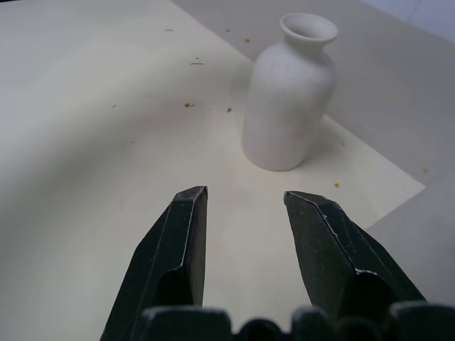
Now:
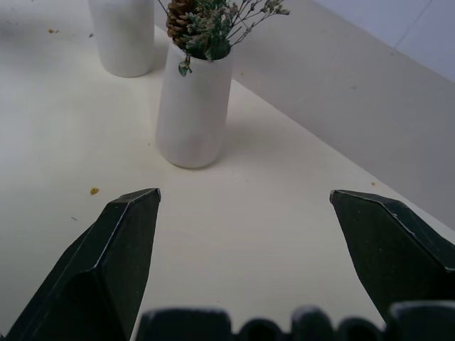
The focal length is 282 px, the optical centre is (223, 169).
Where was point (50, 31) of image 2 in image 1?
[187, 105]
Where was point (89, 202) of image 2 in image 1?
out of view
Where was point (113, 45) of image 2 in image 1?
[272, 136]
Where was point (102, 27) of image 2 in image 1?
[265, 115]
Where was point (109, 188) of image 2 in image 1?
out of view
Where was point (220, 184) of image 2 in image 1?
out of view
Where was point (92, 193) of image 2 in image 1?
out of view
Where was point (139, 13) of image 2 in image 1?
[322, 101]
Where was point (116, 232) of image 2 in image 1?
on the gripper
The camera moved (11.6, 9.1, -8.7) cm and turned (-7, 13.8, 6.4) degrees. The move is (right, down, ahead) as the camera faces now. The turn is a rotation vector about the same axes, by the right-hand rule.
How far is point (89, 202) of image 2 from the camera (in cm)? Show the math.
Same point in image 1: out of view, so can't triangulate
Estimated depth ≈ 28.1 cm
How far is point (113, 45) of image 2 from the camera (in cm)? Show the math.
Same point in image 1: (272, 136)
Lens distortion: small
With the camera's turn undone = (272, 136) rotated by (7, -13.8, -6.4) degrees = (198, 99)
Shift in x = 198 - 113 = 85 px
Pixels from centre = 198 - 223 = -25 px
Depth = (focal length · move right - pixels from centre · move ahead) / shift = (282 · 11.6 - (-25) · (-8.7)) / 85 = (3271.2 - 217.5) / 85 = 3053.7 / 85 = 35.9 cm
